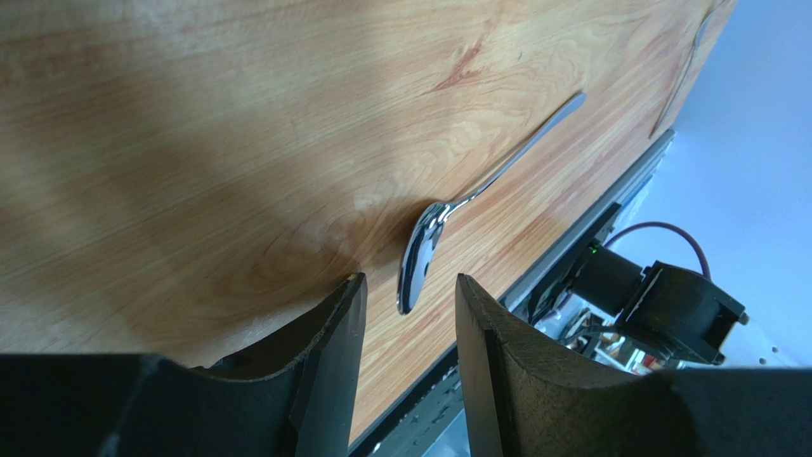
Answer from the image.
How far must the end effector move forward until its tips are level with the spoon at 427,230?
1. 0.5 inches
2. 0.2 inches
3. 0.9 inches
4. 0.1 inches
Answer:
3. 0.9 inches
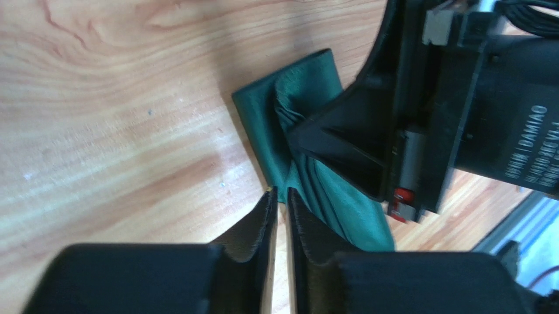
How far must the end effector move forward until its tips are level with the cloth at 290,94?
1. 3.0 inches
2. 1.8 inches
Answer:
1. 3.0 inches
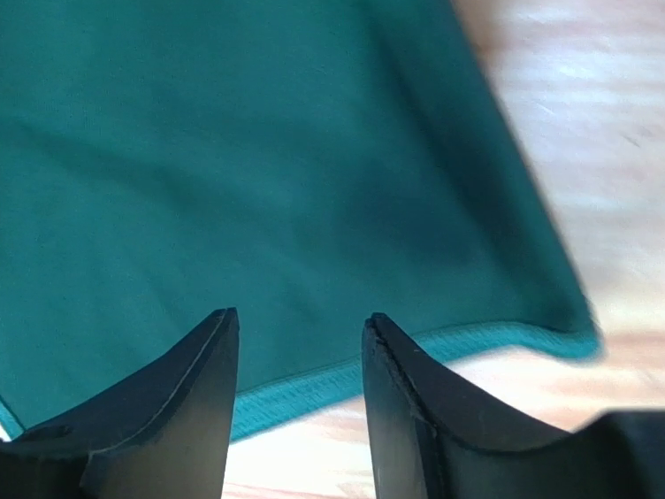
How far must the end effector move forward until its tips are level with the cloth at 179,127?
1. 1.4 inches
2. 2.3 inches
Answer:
2. 2.3 inches
